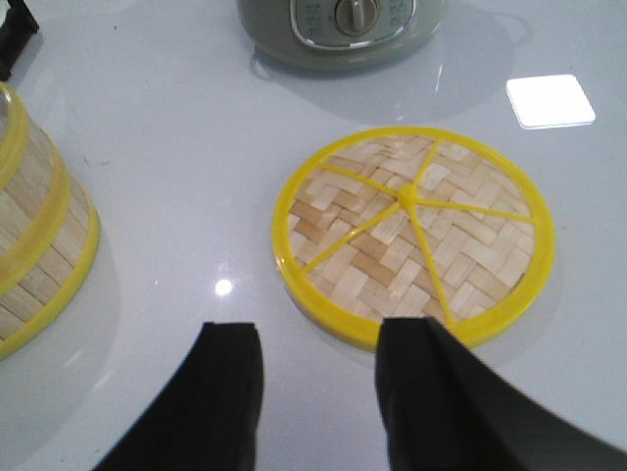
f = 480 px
Q1. For this image, is the spot at x=415, y=351 less than 0.2 meters away from the camera? True or false?
A1. True

Q2. Find the distance between the spot at x=414, y=273 and the camera. Use a full sentence.
A2. The scene depth at the spot at x=414, y=273 is 0.347 meters.

Q3. What is the distance between the camera and the spot at x=299, y=316? Use a full sentence.
A3. In camera coordinates, the spot at x=299, y=316 has a depth of 0.369 meters.

Q4. In this image, which is closer: the spot at x=606, y=417 or the spot at x=426, y=420? Use a full sentence.
A4. Of the spot at x=606, y=417 and the spot at x=426, y=420, nearest the camera position is the spot at x=426, y=420.

Q5. What depth would a depth sensor at the camera report for the spot at x=577, y=128? Use a full sentence.
A5. The range from the camera to the spot at x=577, y=128 is 0.459 meters.

